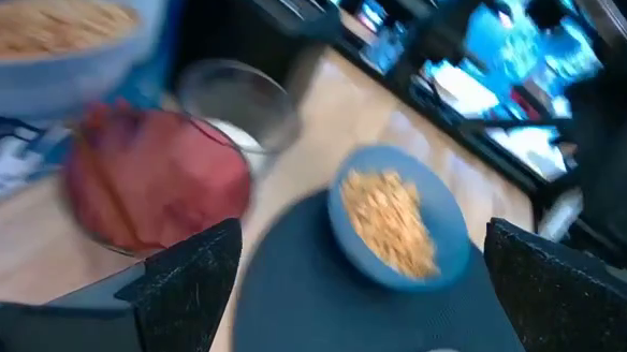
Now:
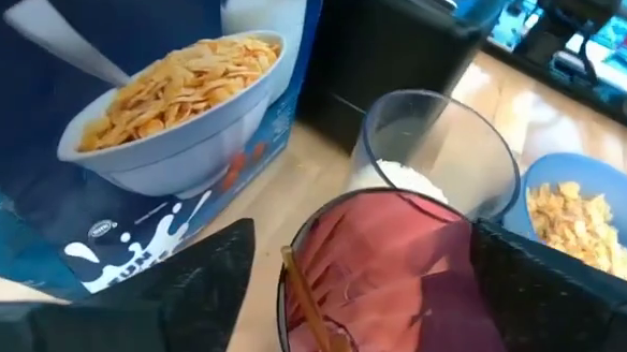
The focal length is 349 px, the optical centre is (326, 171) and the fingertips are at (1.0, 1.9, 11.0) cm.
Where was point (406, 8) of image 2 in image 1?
[255, 7]
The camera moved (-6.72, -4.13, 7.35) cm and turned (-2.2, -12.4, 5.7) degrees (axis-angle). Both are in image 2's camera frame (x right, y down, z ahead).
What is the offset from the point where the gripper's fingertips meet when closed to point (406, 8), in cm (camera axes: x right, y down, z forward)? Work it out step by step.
Match in image 1: (255, 7)
Lens distortion: small
With the camera's turn undone = (255, 7) rotated by (2.2, 12.4, -5.7) degrees = (314, -1)
Parallax in x = 314 - 406 = -92 px
Pixels from centre = 314 - 326 = -12 px
Depth = (focal length * move right - pixels from centre * move ahead) / parallax = (349 * (-6.72) - (-12) * 7.35) / (-92) = (-2345.28 - (-88.2)) / (-92) = -2257.08 / (-92) = 24.5 cm
Right of the camera ≈ 5.7 cm
Down from the camera ≈ -11.7 cm
From the fingertips = (right, down, depth) - fingertips = (5.7, -11.7, 24.5) - (1.0, 1.9, 11.0) = (4.7, -13.6, 13.5) cm
Between the fingers? no
